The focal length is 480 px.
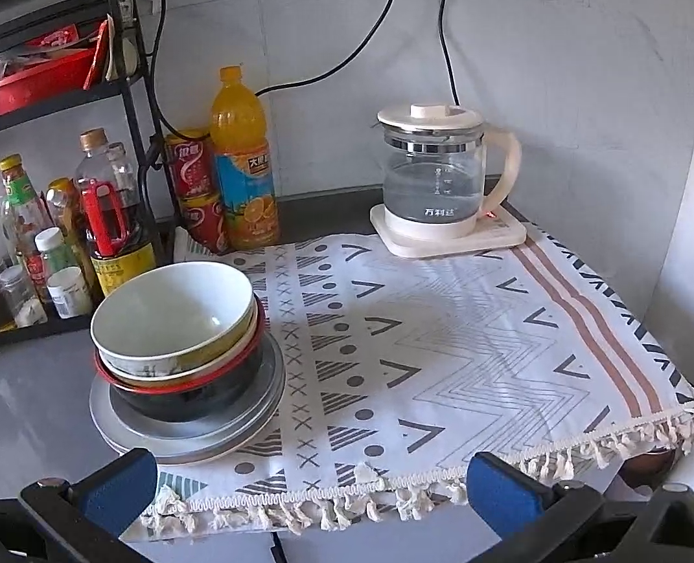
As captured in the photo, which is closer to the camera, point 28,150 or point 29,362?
point 29,362

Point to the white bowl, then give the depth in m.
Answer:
(176, 312), 0.462 m

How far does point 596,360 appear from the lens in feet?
1.655

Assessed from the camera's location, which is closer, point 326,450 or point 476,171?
point 326,450

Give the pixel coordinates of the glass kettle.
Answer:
(438, 183)

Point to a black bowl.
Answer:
[192,398]

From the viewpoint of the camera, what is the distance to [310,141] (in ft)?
2.459

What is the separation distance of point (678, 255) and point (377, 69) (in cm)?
88.9

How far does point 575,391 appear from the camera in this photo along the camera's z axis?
1.527 feet

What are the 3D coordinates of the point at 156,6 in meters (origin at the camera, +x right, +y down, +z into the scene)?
(-0.259, -0.403, 0.572)

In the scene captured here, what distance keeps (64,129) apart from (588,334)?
789 mm

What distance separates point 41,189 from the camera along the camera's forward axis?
66.2 cm

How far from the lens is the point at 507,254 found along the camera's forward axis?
2.268 ft

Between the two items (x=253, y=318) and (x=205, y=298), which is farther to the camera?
(x=205, y=298)

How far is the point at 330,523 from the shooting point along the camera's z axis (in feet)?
1.241

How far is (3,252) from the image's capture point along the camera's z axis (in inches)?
22.61

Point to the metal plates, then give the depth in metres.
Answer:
(192, 435), 0.383 metres

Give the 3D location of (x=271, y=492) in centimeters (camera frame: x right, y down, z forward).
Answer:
(-6.4, 18.0, 38.3)

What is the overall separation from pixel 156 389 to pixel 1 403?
0.315 meters

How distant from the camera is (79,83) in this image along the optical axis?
1.637 feet

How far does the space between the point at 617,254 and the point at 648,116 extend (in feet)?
1.130
